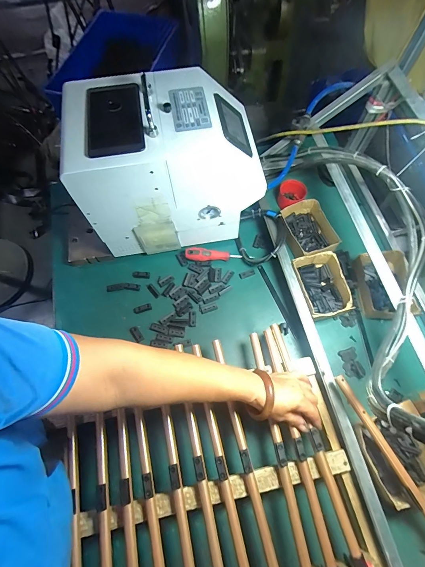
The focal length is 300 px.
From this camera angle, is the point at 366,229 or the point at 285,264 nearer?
the point at 366,229

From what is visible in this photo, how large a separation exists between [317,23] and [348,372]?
153.2 centimetres

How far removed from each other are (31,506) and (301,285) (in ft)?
1.804

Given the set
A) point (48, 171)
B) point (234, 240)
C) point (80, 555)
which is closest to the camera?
point (80, 555)

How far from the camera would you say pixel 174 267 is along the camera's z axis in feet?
2.341

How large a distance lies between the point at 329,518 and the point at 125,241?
653mm

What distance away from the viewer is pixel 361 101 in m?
0.647

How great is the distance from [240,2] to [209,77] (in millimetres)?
503

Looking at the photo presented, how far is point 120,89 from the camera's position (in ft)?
1.776

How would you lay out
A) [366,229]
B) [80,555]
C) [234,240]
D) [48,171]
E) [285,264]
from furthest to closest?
1. [48,171]
2. [234,240]
3. [285,264]
4. [366,229]
5. [80,555]

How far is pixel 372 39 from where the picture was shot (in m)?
1.075

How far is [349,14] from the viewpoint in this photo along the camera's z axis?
129.6 cm

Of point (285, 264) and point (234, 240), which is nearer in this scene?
point (285, 264)

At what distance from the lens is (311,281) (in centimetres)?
67.2

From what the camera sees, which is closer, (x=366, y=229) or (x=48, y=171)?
(x=366, y=229)

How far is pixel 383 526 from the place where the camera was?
18.08 inches

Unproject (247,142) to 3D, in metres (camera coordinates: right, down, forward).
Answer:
(0.066, -0.266, 0.559)

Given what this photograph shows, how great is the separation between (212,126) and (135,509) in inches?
25.35

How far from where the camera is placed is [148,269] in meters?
0.716

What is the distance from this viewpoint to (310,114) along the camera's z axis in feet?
2.176

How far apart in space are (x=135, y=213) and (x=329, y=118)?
486mm

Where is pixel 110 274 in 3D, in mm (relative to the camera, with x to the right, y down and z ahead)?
(-243, -20, 713)

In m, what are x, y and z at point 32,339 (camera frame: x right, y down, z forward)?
(-0.165, 0.052, 0.274)
